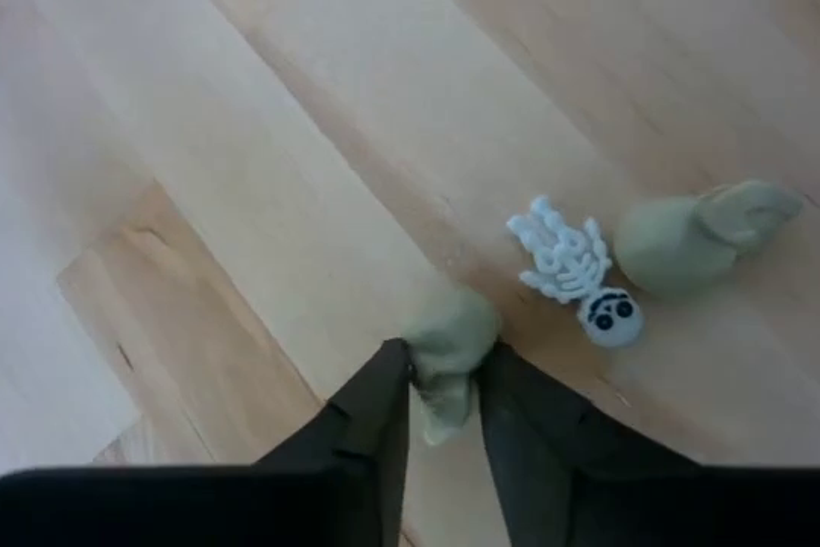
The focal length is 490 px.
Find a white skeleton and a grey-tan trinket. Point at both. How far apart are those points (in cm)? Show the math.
White skeleton: pixel (571, 271), depth ~ 10.2 cm
Grey-tan trinket: pixel (445, 348), depth ~ 10.2 cm
Gap across the image ~ 3.1 cm
Depth gap = 10.2 - 10.2 = 0.0 cm
Straight-line distance = sqrt(gap across the image**2 + depth gap**2) = sqrt(3.1**2 + 0.0**2) = 3.1 cm
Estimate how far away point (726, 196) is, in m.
0.091
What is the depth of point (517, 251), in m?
0.114
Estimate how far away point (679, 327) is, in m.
0.106
